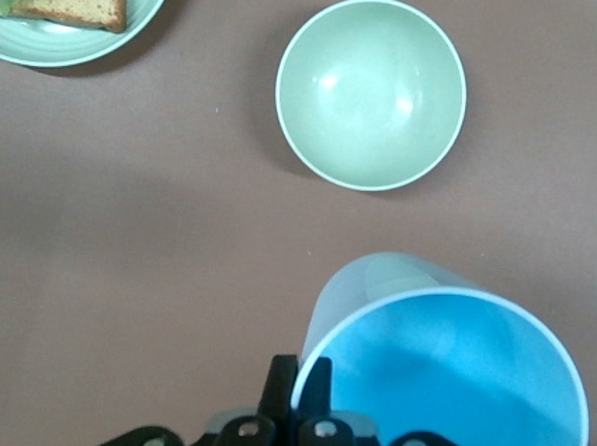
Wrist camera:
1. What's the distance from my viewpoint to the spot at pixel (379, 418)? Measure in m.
0.202 m.
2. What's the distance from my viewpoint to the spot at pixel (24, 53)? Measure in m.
0.410 m.
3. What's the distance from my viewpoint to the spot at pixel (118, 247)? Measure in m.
0.444 m.
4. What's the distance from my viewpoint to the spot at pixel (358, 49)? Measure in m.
0.413 m.
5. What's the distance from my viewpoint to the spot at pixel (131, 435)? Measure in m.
0.117 m.
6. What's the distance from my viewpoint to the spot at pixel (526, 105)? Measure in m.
0.430 m.
